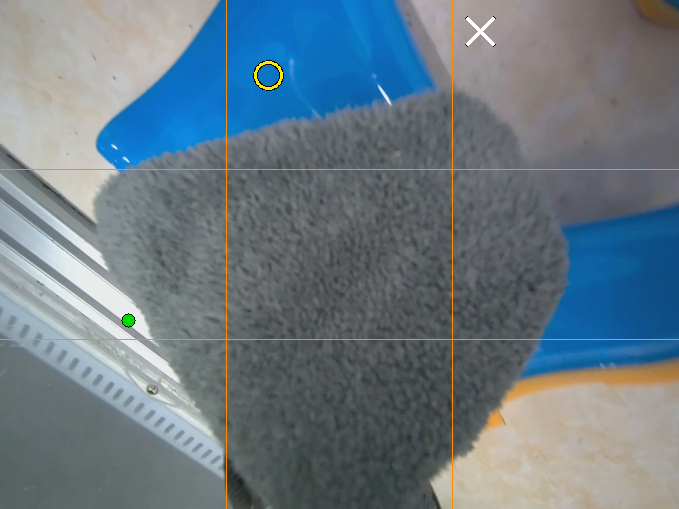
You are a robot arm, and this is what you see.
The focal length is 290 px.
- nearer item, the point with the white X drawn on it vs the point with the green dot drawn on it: The point with the white X drawn on it
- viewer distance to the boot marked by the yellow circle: 6.5 in
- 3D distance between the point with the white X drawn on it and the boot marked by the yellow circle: 4.6 in
